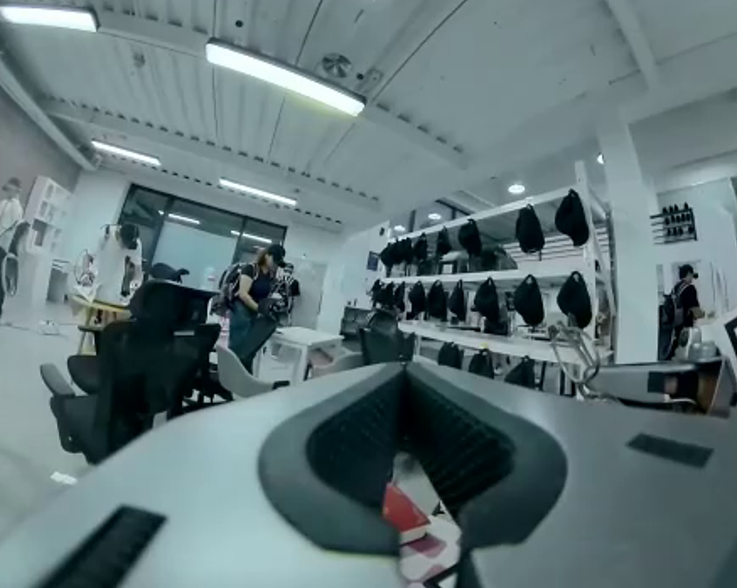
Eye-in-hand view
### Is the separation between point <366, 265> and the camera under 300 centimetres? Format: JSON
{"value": false}

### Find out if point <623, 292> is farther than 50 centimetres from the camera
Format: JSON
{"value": true}

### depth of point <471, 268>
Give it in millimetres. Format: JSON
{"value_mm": 1762}

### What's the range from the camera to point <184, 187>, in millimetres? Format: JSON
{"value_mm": 3943}

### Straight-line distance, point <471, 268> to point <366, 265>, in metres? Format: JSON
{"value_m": 3.357}

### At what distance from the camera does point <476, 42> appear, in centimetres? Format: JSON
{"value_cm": 107.1}

